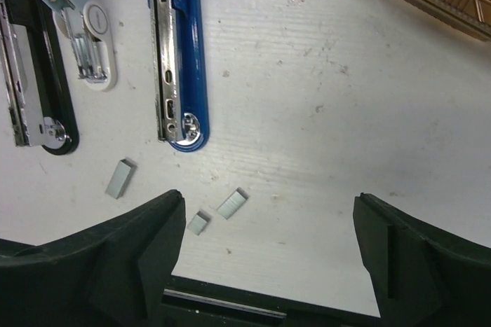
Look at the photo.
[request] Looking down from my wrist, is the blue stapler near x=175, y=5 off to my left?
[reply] yes
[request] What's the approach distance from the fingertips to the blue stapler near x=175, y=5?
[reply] 13.3 cm
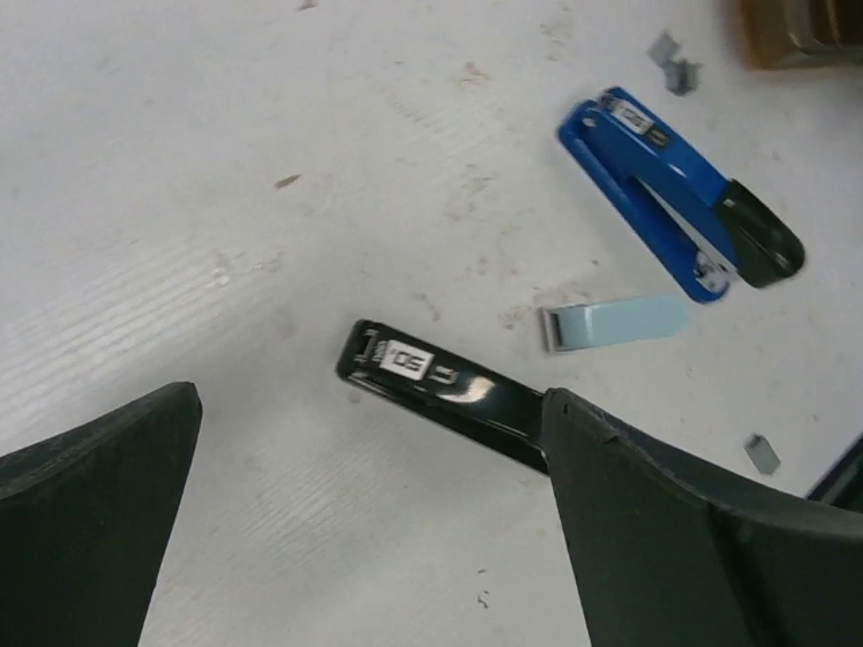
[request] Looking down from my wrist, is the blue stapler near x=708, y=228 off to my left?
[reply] no
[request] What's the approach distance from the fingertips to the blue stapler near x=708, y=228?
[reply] 16.6 cm
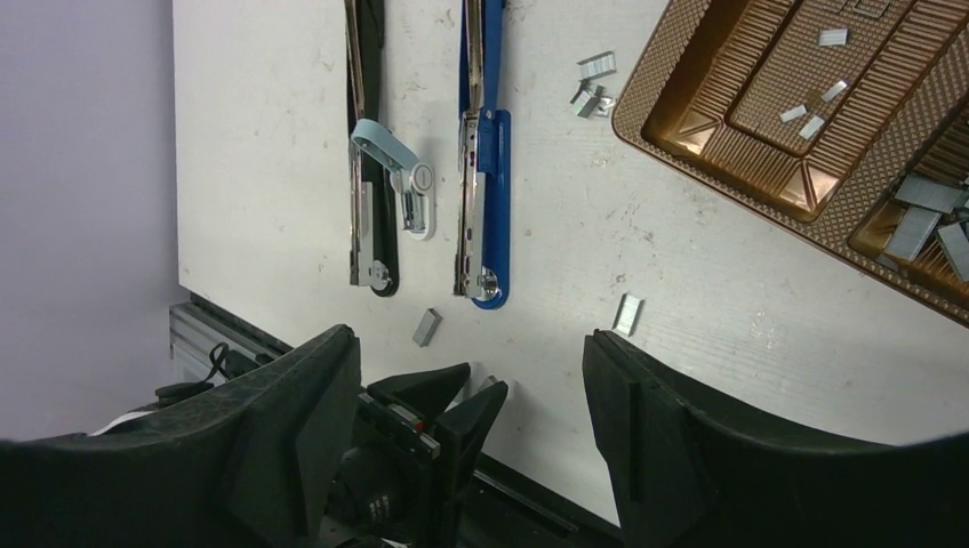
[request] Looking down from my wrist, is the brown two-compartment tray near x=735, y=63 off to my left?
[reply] no
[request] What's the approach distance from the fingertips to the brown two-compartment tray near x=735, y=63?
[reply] 18.2 cm
